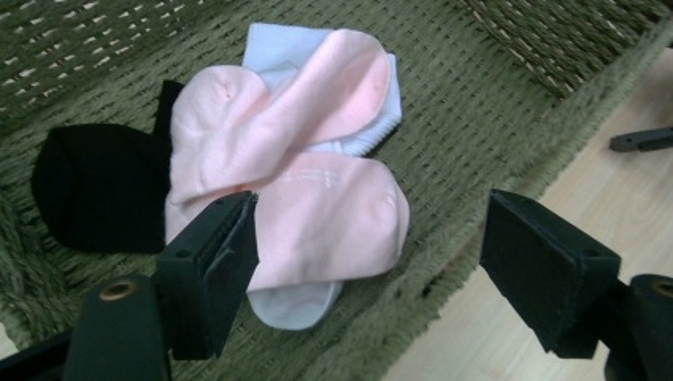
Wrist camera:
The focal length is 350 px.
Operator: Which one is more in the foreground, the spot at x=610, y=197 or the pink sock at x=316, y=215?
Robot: the pink sock at x=316, y=215
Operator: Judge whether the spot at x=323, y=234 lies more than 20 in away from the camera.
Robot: nope
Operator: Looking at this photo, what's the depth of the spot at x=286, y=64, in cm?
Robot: 24.1 cm
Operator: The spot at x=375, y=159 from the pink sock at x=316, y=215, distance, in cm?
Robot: 6.5 cm
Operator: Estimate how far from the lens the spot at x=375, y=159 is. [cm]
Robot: 23.8 cm
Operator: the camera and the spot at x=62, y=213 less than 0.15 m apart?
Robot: nope
